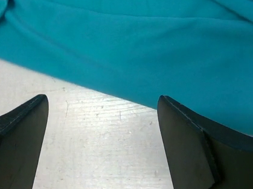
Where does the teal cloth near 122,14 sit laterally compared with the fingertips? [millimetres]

27 millimetres right.

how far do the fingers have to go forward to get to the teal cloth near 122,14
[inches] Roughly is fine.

Around 6 inches.

